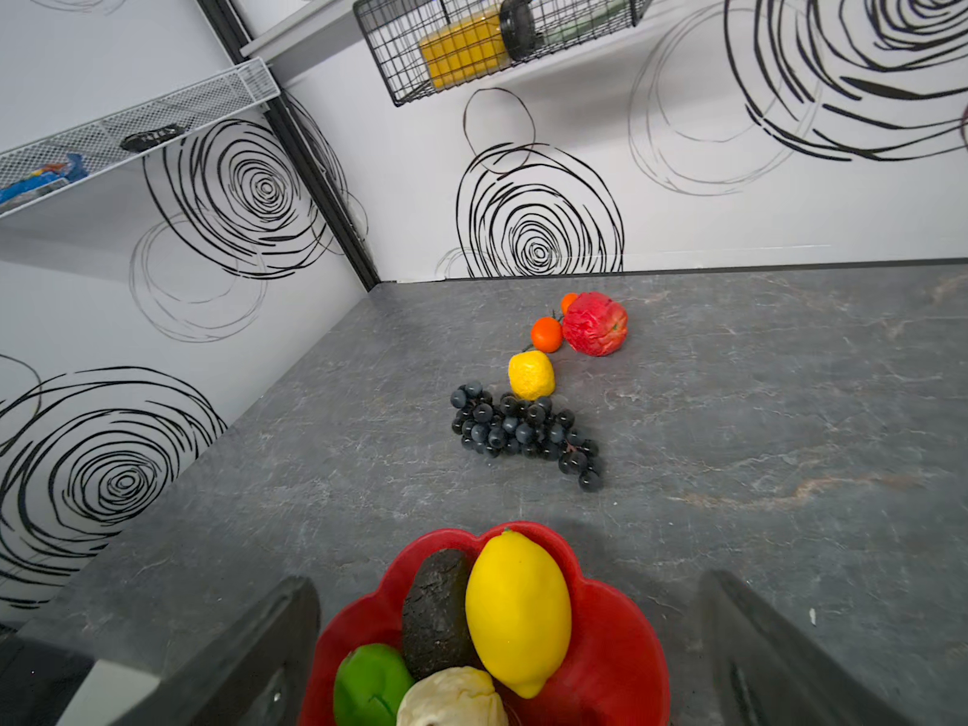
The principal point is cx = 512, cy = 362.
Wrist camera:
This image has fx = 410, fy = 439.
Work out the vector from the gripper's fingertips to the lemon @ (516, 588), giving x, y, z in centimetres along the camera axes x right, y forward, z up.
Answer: [0.6, 16.3, -8.4]
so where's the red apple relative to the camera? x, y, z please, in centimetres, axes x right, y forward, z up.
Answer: [10.3, 45.9, 4.8]
